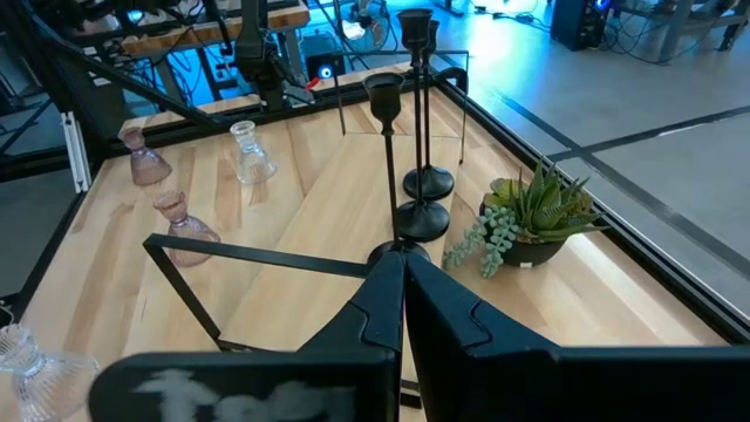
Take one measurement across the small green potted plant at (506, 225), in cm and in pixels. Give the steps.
Physical span ≈ 15.8 cm
Endpoints: (452, 247), (588, 194)
Span in the image = √((588 − 452)² + (247 − 194)²) = 146 px
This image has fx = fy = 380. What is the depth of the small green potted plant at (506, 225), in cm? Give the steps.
Depth = focal length × physical span ÷ span in the image = 380 × 15.8 ÷ 146 = 41.1 cm
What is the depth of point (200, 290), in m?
0.47
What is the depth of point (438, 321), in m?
0.07
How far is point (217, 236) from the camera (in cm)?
54.5
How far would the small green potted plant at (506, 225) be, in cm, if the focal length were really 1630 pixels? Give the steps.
Depth = focal length × physical span ÷ span in the image = 1630 × 15.8 ÷ 146 = 176.4 cm
